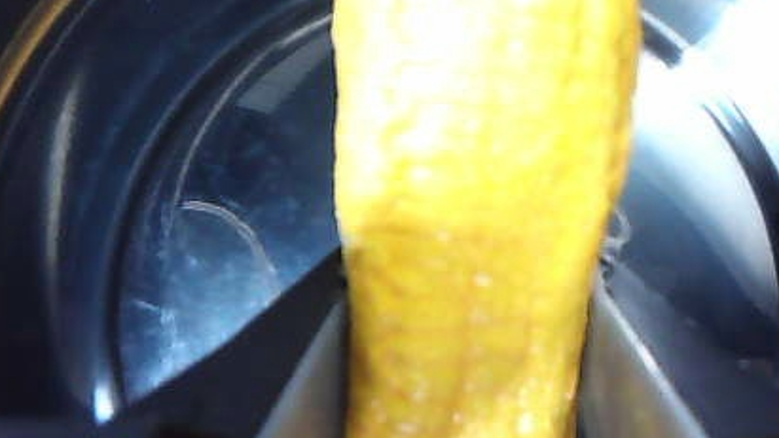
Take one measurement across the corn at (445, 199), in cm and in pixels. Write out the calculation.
Actual size ~ 3.4 cm
Edges: (336, 197), (614, 203)
Apparent size = sqrt((614 - 336)**2 + (203 - 197)**2) = 278 px
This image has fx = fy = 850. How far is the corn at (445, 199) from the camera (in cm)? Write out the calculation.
Distance = focal length * actual size / apparent size = 850 * 3.4 / 278 = 10.4 cm
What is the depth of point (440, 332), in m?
0.103
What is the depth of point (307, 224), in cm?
17.7
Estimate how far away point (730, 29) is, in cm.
15.5
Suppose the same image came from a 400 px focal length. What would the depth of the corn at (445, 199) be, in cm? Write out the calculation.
Distance = focal length * actual size / apparent size = 400 * 3.4 / 278 = 4.9 cm
